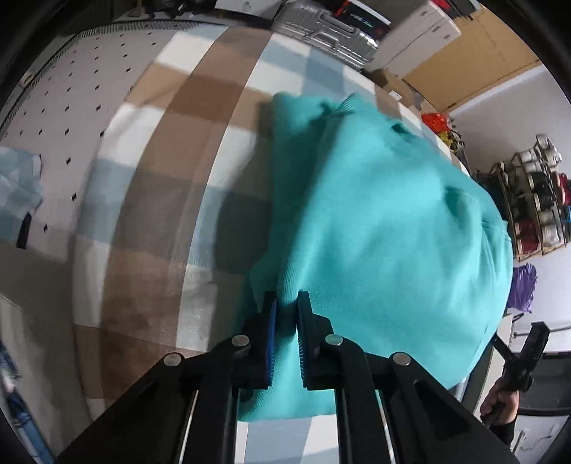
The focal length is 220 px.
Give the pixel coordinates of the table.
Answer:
(160,186)

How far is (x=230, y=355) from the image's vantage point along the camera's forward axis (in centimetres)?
6.5

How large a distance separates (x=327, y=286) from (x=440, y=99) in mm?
2236

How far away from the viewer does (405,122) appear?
0.758 feet

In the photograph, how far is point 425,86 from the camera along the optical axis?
1.213m

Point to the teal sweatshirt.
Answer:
[385,228]

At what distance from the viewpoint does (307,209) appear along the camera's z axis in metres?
0.118

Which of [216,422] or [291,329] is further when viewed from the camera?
[291,329]

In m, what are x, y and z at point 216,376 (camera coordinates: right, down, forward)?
(-0.020, 0.039, 0.055)

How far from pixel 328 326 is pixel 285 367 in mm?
37

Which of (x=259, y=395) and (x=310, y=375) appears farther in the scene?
(x=259, y=395)

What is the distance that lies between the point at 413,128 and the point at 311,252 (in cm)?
26.4

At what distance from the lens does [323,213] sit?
120 mm

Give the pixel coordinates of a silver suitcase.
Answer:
(321, 32)

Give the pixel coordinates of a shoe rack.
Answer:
[535,199]

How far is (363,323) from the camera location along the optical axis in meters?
0.130

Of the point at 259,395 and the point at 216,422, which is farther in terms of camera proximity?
the point at 259,395

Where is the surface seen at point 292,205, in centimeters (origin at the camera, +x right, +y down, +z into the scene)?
(0.5, -2.4, 13.4)

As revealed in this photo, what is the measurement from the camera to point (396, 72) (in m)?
0.843

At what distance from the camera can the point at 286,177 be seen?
0.451 feet

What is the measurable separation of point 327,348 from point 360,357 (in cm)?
1.3
